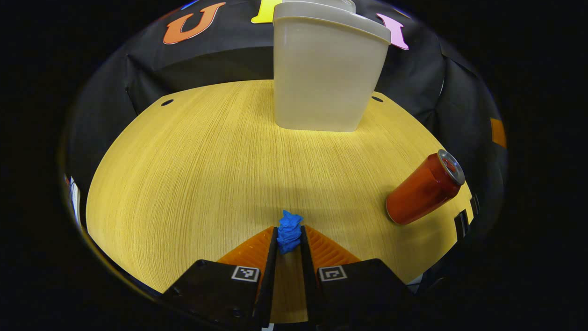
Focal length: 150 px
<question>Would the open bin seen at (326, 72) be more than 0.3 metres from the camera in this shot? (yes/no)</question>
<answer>No</answer>
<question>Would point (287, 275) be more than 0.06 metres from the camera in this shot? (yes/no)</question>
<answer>Yes</answer>
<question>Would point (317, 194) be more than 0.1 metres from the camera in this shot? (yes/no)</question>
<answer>Yes</answer>
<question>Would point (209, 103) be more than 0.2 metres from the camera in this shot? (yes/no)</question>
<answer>Yes</answer>
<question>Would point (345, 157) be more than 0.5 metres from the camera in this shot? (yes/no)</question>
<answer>No</answer>
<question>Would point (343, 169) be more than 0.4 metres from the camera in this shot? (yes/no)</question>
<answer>No</answer>
